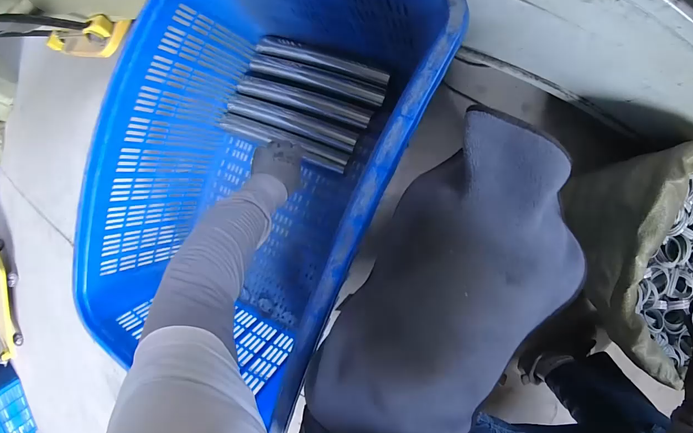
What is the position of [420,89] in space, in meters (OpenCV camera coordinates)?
(0.077, -0.144, 0.358)

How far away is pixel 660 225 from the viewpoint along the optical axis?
1.045 ft

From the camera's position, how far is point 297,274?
0.817 metres

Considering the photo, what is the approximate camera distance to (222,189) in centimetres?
91.1

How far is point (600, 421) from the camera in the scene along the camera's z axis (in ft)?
1.223

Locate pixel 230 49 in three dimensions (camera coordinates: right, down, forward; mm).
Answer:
(-296, -412, 730)

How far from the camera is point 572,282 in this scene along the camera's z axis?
0.768ft

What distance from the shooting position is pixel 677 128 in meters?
0.341

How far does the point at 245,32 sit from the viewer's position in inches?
28.19

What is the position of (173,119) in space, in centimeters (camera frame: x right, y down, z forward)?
(-40.0, -23.3, 68.9)

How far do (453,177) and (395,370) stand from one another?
0.173 metres

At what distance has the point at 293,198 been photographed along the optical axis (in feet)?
2.748

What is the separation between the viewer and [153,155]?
68.2cm
